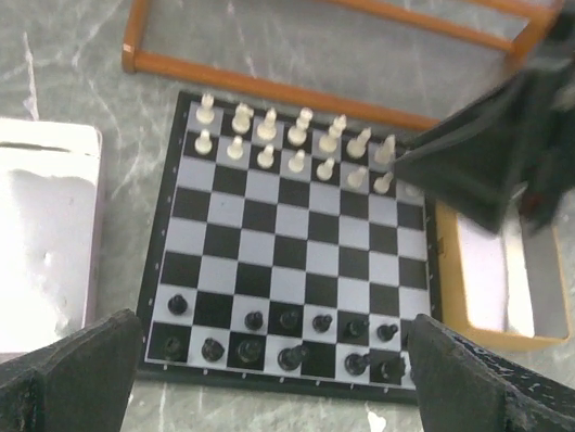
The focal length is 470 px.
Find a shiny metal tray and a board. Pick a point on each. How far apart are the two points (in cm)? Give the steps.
Shiny metal tray: at (0, 274), depth ≈ 37.6 cm
Board: at (291, 246), depth ≈ 43.7 cm
Offset across the image ≈ 23.6 cm
Depth offset = 43.7 - 37.6 = 6.1 cm
Distance = √(offset across the image² + depth offset²) = √(23.6² + 6.1²) = 24.4 cm
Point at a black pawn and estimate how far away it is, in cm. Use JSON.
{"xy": [211, 350], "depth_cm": 37.0}
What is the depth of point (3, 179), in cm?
40.3
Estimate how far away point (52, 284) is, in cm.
38.4
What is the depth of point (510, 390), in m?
0.084
